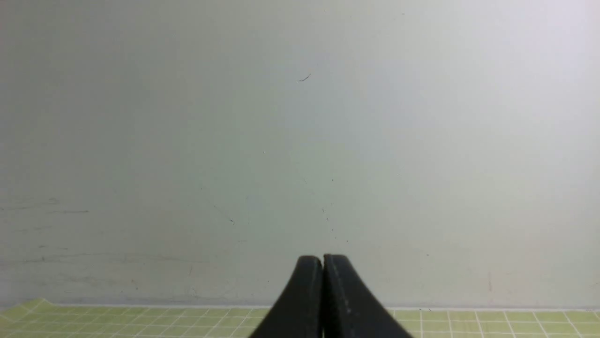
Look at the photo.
Q1. Give the depth of the spot at pixel x=555, y=46 relative to the camera. I need it in mm.
A1. 680 mm.

Q2. Find the distance between the spot at pixel x=427, y=156 and the camera. I need it in mm.
A2. 756 mm.

Q3. Tell me the distance between the camera and the spot at pixel x=360, y=263. I need it in mm.
A3. 828 mm.

Q4. If I'm looking through this camera, how far away is the spot at pixel x=431, y=180? I need it in mm.
A4. 764 mm.

Q5. What distance separates the spot at pixel x=186, y=72 from the camera? I need it in mm.
A5. 815 mm.

Q6. How much distance separates the camera from the spot at pixel x=33, y=70? I need it in mm.
A6. 881 mm.

Q7. What distance is the spot at pixel x=518, y=49 from the camera at? I need it in mm.
A7. 692 mm.

